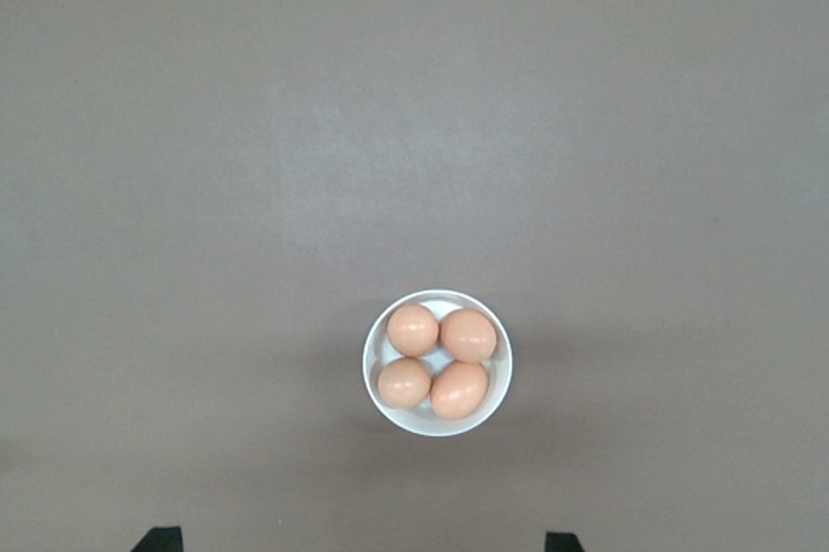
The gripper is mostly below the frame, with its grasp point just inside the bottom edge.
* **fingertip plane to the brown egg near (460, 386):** 32.6 centimetres.
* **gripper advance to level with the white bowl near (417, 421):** 33.4 centimetres.
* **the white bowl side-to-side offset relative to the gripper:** Right 2.0 centimetres.
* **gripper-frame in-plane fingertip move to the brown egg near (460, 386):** Right 5.4 centimetres; down 3.0 centimetres.
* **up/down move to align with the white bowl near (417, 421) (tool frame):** Down 6.1 centimetres.
